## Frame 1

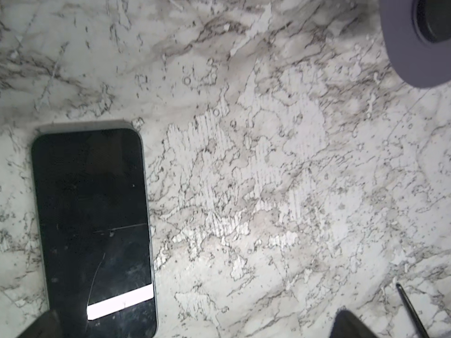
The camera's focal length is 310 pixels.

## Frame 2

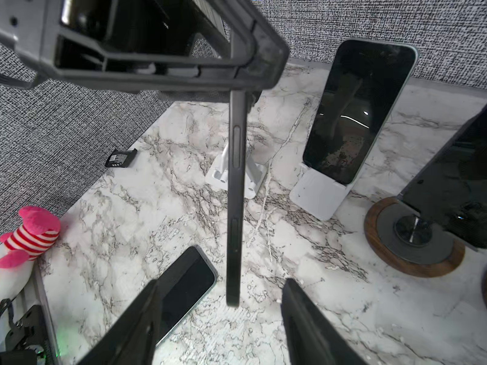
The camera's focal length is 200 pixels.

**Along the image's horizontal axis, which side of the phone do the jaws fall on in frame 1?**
Right

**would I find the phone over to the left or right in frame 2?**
Right

